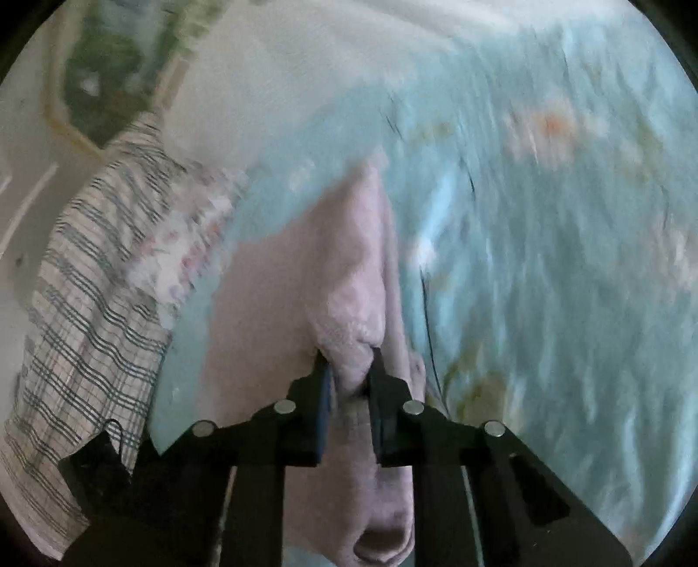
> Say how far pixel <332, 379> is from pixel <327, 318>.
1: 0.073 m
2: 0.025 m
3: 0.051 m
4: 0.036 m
2
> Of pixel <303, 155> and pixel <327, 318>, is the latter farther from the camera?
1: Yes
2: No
2
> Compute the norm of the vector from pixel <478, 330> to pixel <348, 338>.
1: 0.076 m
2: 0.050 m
1
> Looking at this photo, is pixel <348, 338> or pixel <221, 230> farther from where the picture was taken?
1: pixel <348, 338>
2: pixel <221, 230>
2
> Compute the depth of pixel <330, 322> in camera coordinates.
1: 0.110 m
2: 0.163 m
1
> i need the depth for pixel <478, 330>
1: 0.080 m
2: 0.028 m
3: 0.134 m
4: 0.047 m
3
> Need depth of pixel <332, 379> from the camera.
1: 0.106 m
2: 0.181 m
1
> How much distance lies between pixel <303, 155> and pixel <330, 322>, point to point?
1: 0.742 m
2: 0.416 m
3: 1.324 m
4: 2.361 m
2
